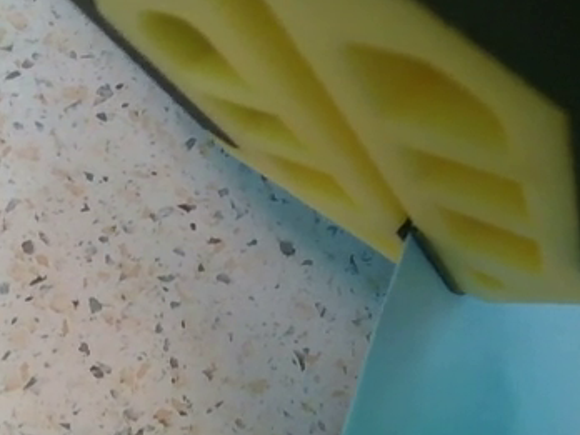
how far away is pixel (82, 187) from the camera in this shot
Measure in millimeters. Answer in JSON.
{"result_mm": 132}

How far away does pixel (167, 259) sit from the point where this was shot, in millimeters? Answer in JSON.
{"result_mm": 132}

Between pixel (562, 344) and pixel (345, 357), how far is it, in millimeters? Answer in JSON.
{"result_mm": 44}

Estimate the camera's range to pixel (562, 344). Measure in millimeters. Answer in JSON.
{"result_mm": 127}

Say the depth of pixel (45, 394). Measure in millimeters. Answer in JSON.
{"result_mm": 114}

